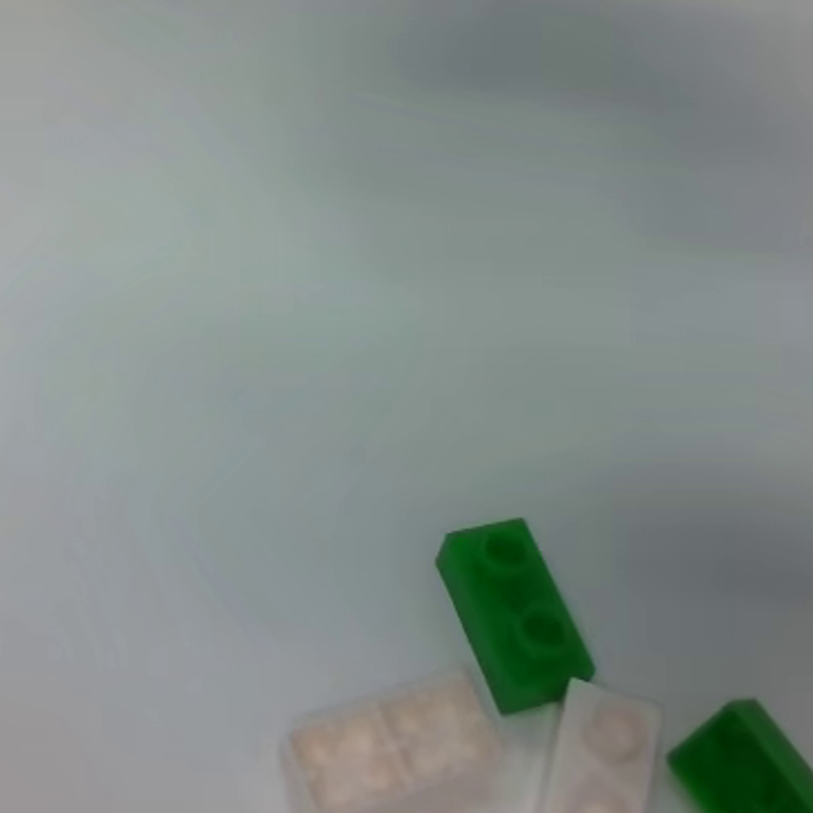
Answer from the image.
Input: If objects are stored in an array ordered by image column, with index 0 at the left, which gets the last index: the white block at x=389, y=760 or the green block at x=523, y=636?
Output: The green block
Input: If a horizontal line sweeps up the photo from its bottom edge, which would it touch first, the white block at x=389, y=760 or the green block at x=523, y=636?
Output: The white block
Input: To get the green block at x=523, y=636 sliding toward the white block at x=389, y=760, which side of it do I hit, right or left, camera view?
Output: Right
